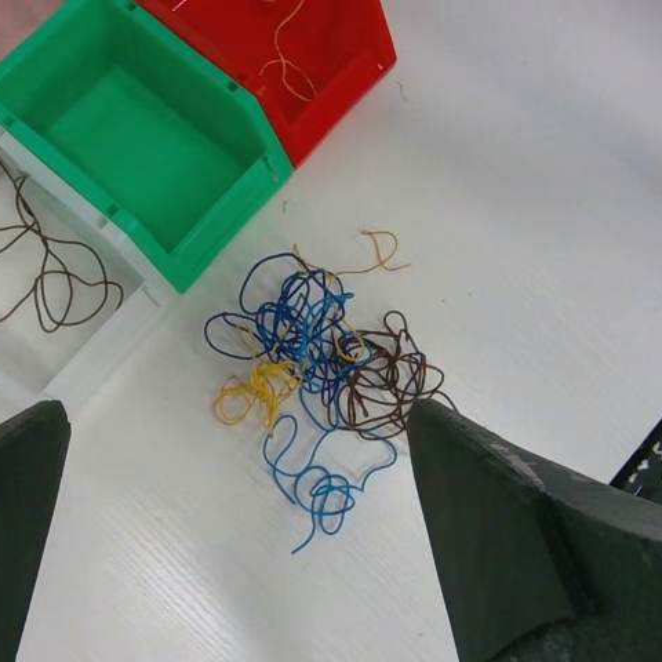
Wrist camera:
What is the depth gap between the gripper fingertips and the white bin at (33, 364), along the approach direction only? about 6.7 inches
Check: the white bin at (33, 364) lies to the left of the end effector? yes
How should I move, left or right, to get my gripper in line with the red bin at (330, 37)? right
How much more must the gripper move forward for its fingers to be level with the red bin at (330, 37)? about 15.0 inches
